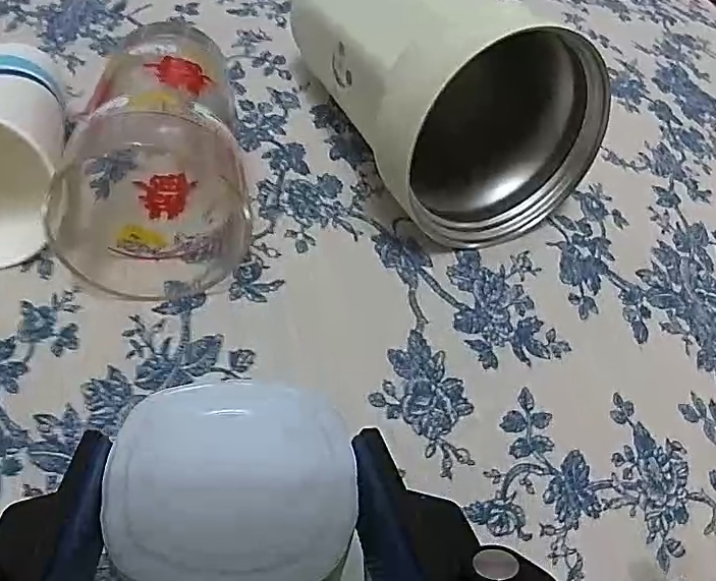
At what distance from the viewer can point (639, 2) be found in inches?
17.58

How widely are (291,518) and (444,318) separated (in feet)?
0.418

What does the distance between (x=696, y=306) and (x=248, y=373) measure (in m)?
0.185

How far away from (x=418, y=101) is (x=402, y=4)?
5.3 cm

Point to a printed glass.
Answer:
(152, 176)

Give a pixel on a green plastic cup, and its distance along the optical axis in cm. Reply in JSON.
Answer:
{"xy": [229, 514], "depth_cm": 9.9}

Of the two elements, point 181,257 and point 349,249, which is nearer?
point 181,257

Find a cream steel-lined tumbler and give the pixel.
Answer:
[448,107]

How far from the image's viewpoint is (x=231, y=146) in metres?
0.195

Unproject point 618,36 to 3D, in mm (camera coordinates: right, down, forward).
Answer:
(192, -175, 391)

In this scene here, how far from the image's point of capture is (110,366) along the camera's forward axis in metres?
0.190

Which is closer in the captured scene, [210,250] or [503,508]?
[503,508]

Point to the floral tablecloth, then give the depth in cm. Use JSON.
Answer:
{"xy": [644, 372], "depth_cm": 21.3}

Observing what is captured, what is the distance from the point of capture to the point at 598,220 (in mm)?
261

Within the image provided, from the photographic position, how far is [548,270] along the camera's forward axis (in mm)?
238

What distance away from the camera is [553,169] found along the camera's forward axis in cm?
24.4

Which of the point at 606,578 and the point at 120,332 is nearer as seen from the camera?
the point at 606,578

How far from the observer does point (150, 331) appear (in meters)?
0.200

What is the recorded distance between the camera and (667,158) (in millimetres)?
303

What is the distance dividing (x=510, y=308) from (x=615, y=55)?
24.6cm

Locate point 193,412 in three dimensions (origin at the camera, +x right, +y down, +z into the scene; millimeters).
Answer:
(-31, 23, 113)
